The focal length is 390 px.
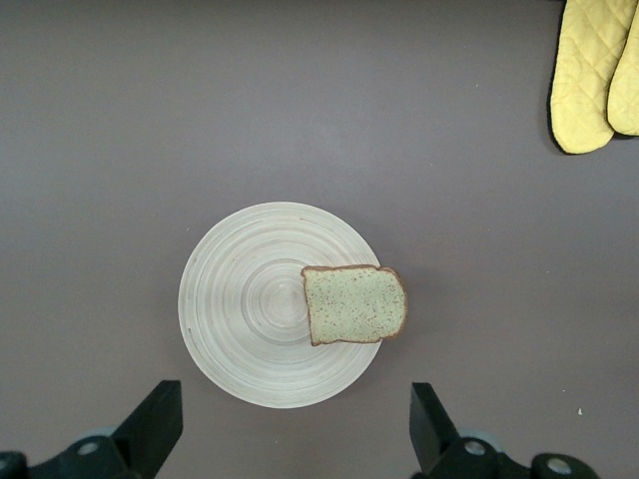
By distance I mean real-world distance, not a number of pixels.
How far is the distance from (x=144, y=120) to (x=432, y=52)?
0.427 metres

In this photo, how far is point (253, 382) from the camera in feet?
1.864

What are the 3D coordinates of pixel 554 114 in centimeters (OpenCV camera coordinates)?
(33.3, -18.6, 55.0)

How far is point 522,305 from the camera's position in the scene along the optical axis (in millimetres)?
588

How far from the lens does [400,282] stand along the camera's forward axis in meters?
0.521

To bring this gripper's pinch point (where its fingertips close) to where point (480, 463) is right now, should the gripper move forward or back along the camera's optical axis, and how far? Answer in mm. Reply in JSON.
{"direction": "back", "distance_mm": 67}

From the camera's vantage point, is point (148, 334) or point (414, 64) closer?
point (414, 64)

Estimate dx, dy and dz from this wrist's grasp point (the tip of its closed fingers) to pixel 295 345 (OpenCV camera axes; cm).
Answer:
(-3.1, 9.0, 41.6)

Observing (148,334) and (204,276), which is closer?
(204,276)

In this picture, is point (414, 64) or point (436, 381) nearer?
point (414, 64)

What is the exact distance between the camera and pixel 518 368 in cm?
59.7

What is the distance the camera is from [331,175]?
568 millimetres

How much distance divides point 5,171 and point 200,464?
532mm

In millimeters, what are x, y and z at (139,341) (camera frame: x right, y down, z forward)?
(-281, 150, 589)

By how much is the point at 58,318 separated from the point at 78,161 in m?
0.240

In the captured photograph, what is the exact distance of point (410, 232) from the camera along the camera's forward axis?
57.7 cm

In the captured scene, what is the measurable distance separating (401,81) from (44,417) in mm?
745

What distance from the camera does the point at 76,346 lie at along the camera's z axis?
0.587 meters

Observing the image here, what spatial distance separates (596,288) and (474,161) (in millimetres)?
273

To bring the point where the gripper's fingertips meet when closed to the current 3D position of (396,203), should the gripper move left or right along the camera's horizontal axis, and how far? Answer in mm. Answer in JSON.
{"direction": "right", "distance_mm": 120}

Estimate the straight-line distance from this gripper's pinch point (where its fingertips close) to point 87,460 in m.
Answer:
0.083

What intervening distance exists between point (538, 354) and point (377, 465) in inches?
12.06

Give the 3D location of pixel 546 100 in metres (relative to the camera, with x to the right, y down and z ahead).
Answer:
(0.327, -0.210, 0.559)

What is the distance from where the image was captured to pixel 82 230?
22.47 inches

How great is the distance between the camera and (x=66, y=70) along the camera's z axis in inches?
21.56
